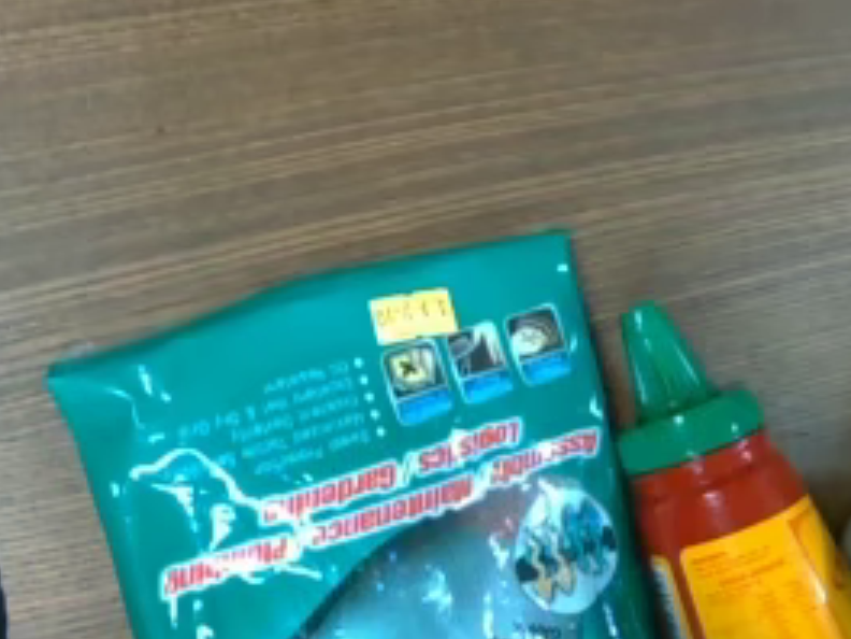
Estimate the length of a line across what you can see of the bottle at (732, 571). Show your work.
Physical size ≈ 4.6 cm
Edges: (666, 608), (822, 523)
Size in pixels = √((822 - 666)² + (608 - 523)²) = 178 px
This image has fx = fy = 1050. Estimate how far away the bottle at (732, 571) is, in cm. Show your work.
Distance from the camera = focal length × physical size / size in pixels = 1050 × 4.6 / 178 = 27.1 cm
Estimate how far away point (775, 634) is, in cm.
25.8
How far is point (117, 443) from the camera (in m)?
0.253
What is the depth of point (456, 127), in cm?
30.9
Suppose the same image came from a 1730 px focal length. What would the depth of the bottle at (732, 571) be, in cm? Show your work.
Distance from the camera = focal length × physical size / size in pixels = 1730 × 4.6 / 178 = 44.7 cm
